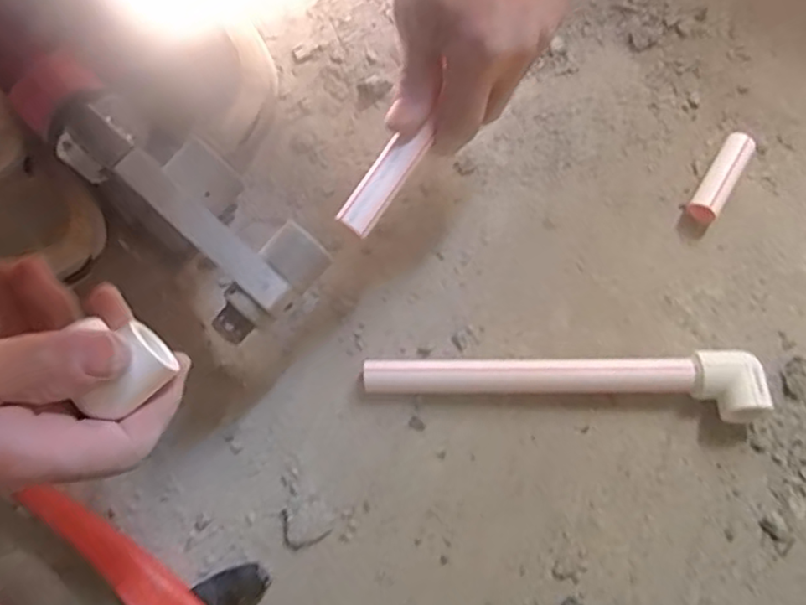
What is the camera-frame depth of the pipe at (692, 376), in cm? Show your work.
Edges: (364, 387), (767, 387)
Physical span across the view: about 24.8 cm
Span in the image = 767 - 364 = 403 px
Focal length: about 660 px
Distance from the camera = focal length * physical span / span in the image = 660 * 24.8 / 403 = 40.6 cm
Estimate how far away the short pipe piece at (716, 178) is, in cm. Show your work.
Edges: (747, 135), (695, 221)
Physical span across the view: about 7.0 cm
Span in the image = sqrt((747 - 695)^2 + (221 - 135)^2) = 100 px
Distance from the camera = focal length * physical span / span in the image = 660 * 7.0 / 100 = 46.2 cm
